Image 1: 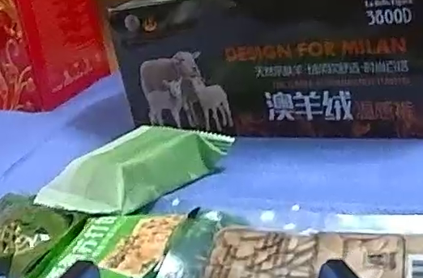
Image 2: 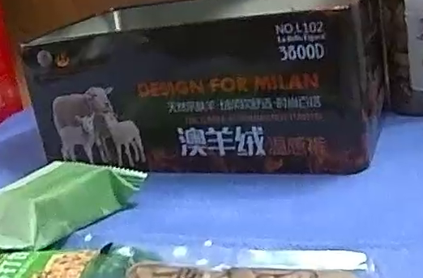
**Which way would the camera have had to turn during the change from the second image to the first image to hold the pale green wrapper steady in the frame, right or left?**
right

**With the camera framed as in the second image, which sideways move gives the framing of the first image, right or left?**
left

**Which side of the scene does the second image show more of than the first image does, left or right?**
right

